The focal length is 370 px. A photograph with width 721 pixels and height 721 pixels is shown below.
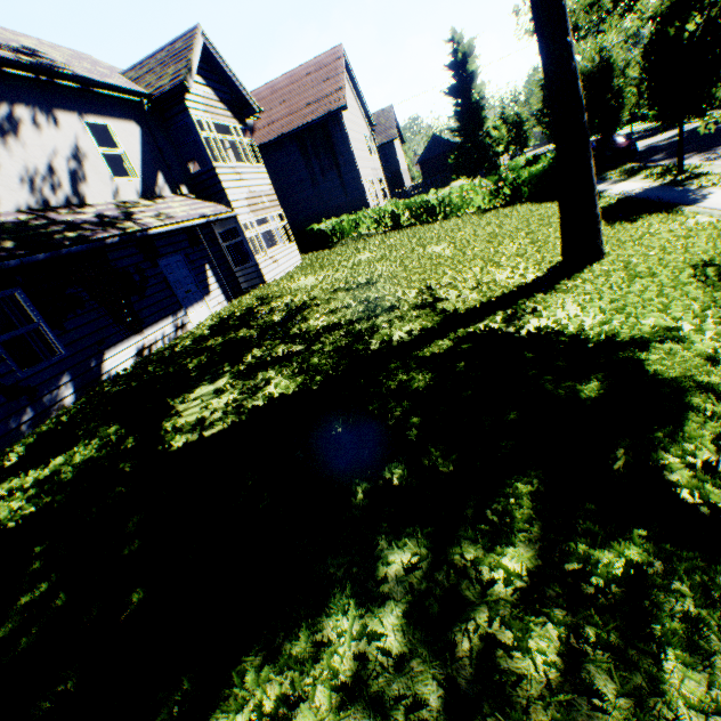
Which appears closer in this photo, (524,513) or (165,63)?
(524,513)

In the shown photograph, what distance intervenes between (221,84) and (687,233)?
1639cm

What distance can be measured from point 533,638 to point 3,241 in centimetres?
949

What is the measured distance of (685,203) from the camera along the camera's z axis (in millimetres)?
10656

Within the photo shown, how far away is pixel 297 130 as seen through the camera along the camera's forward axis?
23.0m

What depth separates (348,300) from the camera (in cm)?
936

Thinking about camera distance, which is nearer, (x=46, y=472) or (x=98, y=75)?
(x=46, y=472)

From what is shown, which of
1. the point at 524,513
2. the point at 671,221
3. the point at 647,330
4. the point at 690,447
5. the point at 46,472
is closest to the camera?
the point at 524,513

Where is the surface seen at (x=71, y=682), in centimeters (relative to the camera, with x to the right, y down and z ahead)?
(-187, 208, 236)

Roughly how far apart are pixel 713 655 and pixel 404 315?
6.01m

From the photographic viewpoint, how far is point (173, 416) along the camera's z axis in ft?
19.0

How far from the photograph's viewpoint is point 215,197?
43.8 feet

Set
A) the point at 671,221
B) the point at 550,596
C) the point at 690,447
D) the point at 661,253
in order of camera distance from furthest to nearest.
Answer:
the point at 671,221 > the point at 661,253 > the point at 690,447 > the point at 550,596

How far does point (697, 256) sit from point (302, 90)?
85.2 feet

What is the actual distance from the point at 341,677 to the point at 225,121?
1710 centimetres

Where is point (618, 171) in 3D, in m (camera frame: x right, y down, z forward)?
(13.29, -9.71, 18.77)

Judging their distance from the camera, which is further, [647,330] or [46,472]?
[46,472]

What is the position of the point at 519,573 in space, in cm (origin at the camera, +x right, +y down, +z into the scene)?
(103, 137, 234)

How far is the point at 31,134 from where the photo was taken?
836cm

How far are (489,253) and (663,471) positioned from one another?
9.00 m

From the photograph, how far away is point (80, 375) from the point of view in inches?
323

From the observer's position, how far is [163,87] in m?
11.8

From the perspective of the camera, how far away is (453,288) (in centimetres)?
840
